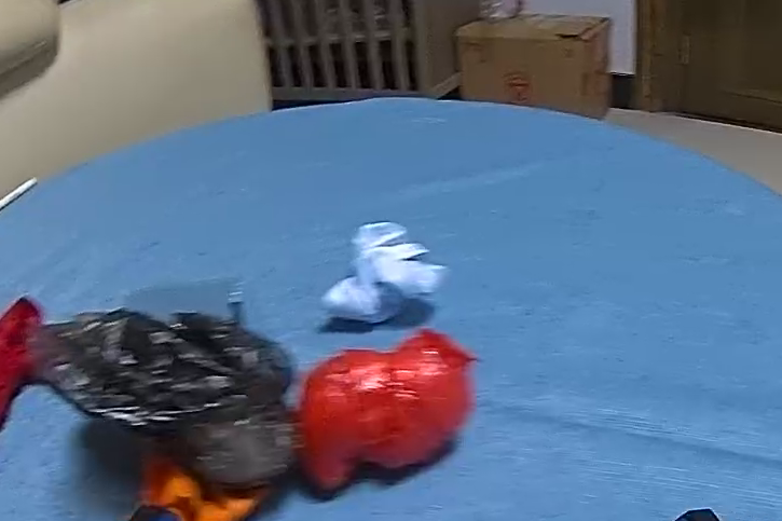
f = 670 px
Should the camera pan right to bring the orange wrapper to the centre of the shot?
No.
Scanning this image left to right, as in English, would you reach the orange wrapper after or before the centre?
Before.
